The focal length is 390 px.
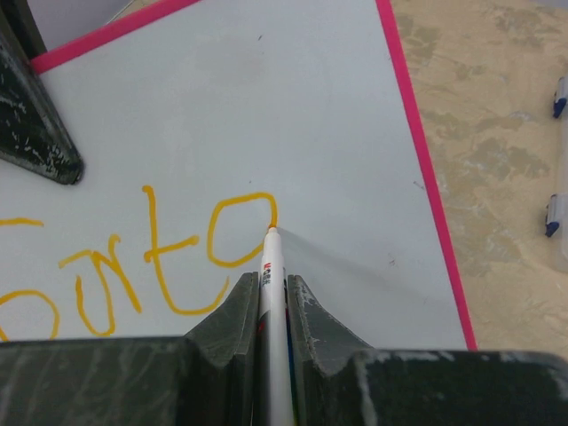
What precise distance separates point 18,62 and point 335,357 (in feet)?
0.490

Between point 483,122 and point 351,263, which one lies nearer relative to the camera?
point 351,263

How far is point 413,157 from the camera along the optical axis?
177 mm

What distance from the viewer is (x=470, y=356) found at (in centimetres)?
3.5

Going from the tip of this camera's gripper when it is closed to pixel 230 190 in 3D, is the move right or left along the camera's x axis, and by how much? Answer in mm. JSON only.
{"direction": "left", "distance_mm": 21}

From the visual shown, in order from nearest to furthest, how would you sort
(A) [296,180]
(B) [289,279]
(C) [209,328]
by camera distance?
(C) [209,328] → (B) [289,279] → (A) [296,180]

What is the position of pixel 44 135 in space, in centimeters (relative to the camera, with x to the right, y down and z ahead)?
(-9.5, -3.1, 15.1)

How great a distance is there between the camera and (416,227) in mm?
190

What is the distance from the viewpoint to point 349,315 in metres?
0.204

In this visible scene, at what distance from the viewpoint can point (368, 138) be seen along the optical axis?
0.563 feet

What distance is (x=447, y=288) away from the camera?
206 mm

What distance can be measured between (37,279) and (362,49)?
0.586 feet

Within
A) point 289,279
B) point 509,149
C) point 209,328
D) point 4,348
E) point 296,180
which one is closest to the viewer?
point 4,348

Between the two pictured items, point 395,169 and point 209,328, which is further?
point 395,169

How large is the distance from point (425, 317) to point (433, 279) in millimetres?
24

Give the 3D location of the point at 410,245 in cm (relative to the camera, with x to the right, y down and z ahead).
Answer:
(6.3, 1.6, 19.3)

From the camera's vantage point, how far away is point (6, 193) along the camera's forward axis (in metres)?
0.164

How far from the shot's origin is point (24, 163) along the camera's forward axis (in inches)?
6.03

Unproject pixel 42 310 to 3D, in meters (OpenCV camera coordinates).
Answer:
(-0.117, 0.047, 0.183)

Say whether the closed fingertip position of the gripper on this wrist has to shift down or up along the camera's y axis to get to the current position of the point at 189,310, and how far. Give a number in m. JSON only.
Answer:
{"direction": "down", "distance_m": 0.021}

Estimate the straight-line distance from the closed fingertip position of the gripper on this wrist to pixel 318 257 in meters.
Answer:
0.047

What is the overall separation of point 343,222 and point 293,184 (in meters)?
0.031

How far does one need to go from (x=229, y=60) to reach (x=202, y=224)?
7.2 cm

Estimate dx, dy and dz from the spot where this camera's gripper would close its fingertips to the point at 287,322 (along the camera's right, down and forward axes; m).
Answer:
(0.004, 0.004, -0.035)

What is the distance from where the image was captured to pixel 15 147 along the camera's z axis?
0.150m

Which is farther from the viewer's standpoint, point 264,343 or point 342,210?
point 342,210

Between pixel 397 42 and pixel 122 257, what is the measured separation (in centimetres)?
15.4
